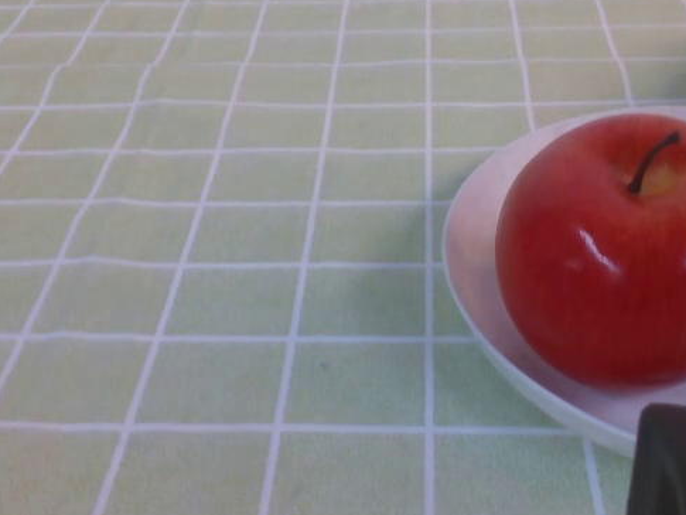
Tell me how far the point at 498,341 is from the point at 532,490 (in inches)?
2.02

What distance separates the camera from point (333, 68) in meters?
0.45

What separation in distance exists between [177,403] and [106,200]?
0.13m

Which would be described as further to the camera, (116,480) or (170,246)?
(170,246)

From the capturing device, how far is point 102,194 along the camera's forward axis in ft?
1.24

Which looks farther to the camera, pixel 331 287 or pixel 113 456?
pixel 331 287

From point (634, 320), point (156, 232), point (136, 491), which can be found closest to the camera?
point (634, 320)

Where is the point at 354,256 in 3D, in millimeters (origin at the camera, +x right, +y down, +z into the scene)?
(4, 0, 333)

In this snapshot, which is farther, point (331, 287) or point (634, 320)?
point (331, 287)

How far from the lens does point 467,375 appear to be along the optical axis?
28.1 cm

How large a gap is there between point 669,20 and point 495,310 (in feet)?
0.88

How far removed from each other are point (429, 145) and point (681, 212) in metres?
0.18

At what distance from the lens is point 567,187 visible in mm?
237

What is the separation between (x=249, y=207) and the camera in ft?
1.19

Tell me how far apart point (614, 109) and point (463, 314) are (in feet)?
0.59

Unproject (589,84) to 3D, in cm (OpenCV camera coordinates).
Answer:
(12.2, -8.6, 42.5)

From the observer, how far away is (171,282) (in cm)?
32.9

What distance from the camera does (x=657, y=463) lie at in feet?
0.33

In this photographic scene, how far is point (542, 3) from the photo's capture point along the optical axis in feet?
1.64

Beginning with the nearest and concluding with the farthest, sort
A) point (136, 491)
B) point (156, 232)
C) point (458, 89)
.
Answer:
point (136, 491) → point (156, 232) → point (458, 89)

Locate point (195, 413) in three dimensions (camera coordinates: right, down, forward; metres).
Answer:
(-0.048, 0.051, 0.278)

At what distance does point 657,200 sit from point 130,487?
0.567ft

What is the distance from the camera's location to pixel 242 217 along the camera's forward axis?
14.07 inches
